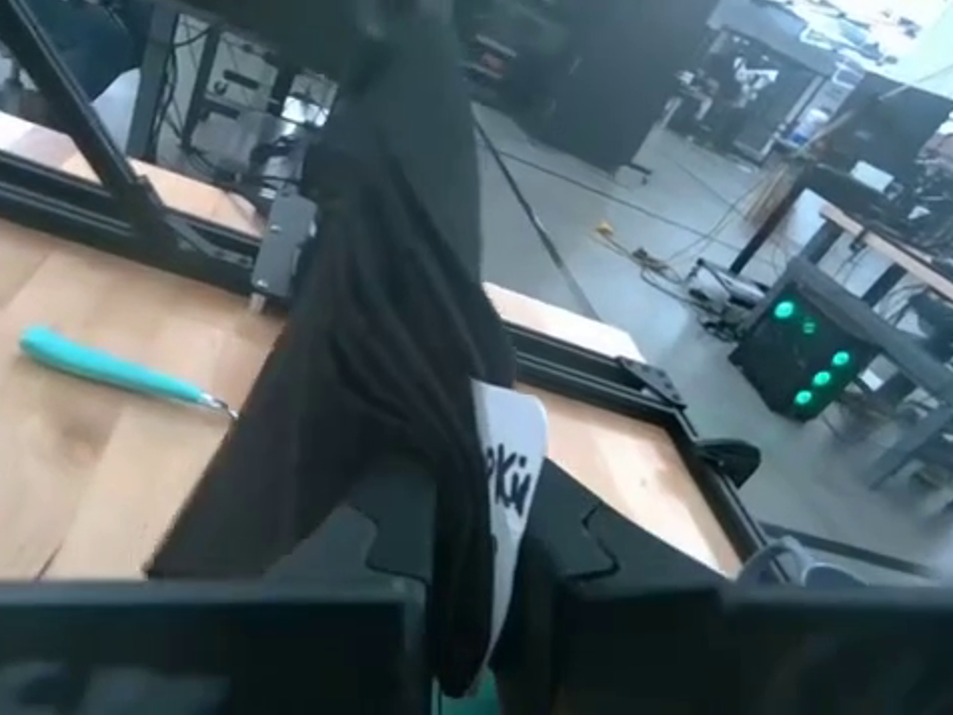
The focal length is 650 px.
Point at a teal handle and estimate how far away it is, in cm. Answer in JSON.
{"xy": [65, 355], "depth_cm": 38.7}
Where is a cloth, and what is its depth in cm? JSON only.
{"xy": [391, 341], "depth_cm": 10.8}
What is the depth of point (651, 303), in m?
3.666
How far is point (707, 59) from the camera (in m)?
4.533
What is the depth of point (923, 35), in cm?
366.7
